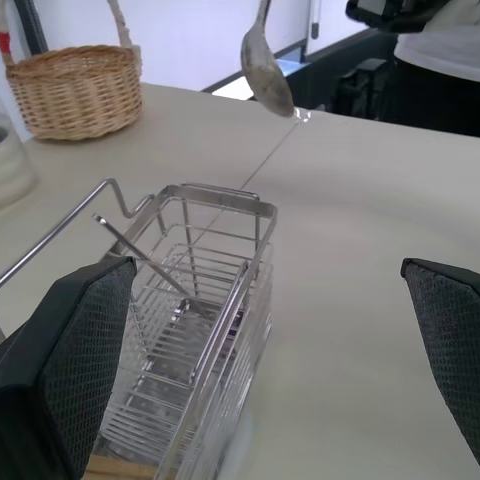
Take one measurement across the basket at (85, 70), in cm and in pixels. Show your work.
True size ≈ 19.7 cm
Endpoints: (6, 70), (139, 70)
Size in the image = 139 - 6 = 133 px
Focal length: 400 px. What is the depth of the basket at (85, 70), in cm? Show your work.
Distance = focal length · true size / size in the image = 400 · 19.7 / 133 = 59.2 cm
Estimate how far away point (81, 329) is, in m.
0.069
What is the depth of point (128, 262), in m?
0.100
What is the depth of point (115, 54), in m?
0.673
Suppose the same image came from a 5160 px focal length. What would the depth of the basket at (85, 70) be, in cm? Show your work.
Distance = focal length · true size / size in the image = 5160 · 19.7 / 133 = 764.3 cm
